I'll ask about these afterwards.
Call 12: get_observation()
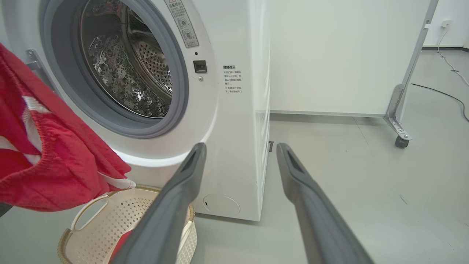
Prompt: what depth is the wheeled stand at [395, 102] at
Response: 79.0 cm

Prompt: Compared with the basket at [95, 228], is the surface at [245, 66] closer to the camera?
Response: Yes

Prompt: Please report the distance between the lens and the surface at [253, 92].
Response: 29.5 cm

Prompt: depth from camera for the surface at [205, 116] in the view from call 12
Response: 35.5 cm

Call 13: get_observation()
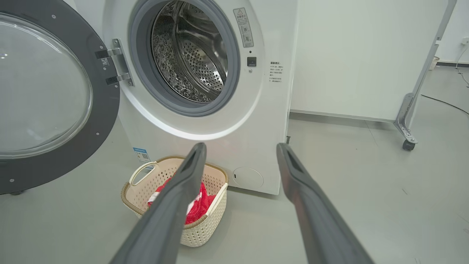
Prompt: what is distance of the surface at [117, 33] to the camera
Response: 47.5 cm

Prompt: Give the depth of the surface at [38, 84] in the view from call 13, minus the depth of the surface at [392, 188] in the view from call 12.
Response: -23.0 cm

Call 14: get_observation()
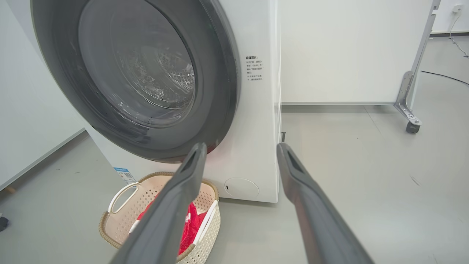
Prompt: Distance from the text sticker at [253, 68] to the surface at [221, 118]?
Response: 10.9 cm

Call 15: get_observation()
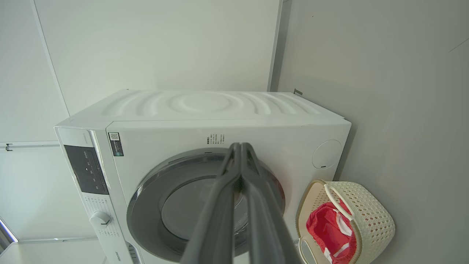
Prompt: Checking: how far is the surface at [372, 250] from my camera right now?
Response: 33.4 cm

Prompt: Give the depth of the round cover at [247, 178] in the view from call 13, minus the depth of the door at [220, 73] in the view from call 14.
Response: 29.6 cm

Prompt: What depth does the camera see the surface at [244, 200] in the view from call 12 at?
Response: 45.8 cm

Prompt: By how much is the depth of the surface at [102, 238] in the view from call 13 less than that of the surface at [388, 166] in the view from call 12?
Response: 13.2 cm

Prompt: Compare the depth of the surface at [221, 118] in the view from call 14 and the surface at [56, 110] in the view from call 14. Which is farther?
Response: The surface at [56, 110] in the view from call 14

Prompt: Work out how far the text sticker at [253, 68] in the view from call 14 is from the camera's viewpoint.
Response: 32.3 cm

